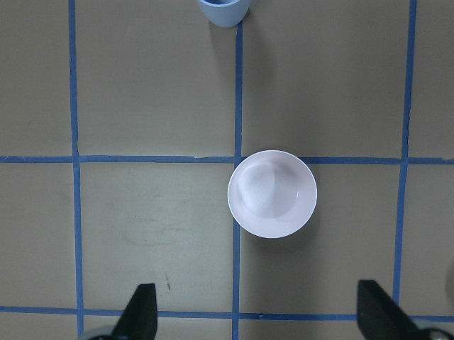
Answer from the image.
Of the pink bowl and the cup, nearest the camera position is the cup.
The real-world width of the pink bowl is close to 5 inches.
